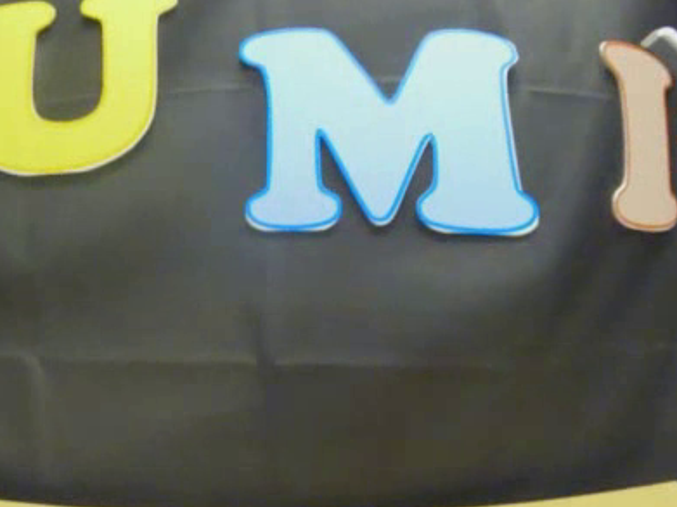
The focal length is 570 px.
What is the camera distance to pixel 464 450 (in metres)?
0.756

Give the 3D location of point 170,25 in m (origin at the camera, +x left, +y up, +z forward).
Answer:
(0.214, 0.390, 0.729)

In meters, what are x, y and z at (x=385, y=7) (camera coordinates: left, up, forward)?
(-0.096, 0.428, 0.780)

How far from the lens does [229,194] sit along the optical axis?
730 millimetres

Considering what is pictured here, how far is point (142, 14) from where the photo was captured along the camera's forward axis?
721mm

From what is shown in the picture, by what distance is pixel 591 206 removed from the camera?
81.7cm

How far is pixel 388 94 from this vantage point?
769mm

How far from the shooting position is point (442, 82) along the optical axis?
2.563 feet

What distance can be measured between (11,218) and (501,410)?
766 millimetres

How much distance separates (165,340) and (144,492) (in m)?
0.255

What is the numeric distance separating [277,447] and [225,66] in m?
0.612

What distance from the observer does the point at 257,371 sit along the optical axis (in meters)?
0.720

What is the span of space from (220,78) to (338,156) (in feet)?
0.678

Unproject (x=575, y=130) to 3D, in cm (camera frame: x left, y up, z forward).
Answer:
(-38.8, 23.5, 82.0)

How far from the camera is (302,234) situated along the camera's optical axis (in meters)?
0.744

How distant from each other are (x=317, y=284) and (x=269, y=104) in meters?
0.285

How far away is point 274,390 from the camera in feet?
2.369

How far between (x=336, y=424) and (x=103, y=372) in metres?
0.334
